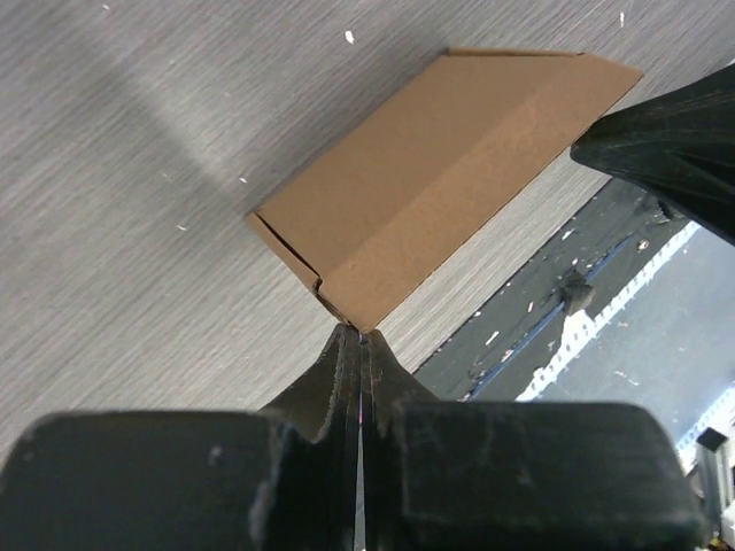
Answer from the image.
- pixel (671, 56) camera distance (centimeters): 31
- farther of pixel (260, 149) and pixel (122, 60): pixel (260, 149)
- lens-to-pixel (325, 168) distance (centimeters): 21
